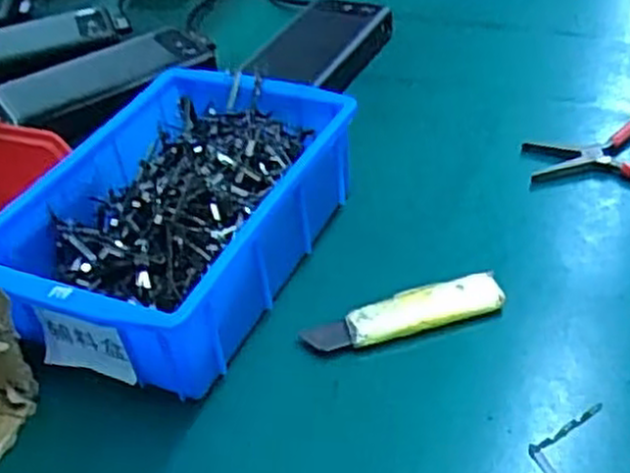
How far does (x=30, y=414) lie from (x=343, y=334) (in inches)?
6.19

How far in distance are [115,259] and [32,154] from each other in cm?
10.9

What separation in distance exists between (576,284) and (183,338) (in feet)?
0.70

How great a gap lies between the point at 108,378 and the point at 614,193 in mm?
315

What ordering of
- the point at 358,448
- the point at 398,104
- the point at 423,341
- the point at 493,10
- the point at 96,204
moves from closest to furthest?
the point at 358,448, the point at 423,341, the point at 96,204, the point at 398,104, the point at 493,10

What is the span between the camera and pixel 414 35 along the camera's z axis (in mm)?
671

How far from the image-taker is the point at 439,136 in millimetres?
557

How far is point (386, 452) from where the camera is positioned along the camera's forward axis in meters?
0.35

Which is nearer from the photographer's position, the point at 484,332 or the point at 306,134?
the point at 484,332

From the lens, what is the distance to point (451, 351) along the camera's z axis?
397 mm

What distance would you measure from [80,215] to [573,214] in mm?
289

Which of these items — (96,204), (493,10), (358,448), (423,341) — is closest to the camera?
(358,448)

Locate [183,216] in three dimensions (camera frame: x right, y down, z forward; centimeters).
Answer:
(-7.0, -1.1, 42.5)

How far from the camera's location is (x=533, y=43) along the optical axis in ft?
2.10

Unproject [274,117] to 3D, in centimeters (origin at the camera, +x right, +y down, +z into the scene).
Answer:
(-2.5, -7.4, 49.1)

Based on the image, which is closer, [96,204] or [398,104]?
[96,204]

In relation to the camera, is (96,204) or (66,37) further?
(66,37)

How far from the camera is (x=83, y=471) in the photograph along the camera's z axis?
1.202ft

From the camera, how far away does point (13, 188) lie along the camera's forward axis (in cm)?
50.9

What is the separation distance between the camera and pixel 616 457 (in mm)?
339

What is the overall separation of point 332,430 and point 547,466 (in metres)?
0.10

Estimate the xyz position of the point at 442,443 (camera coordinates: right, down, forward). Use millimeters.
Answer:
(58, 94, 356)

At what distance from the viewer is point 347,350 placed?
401 mm
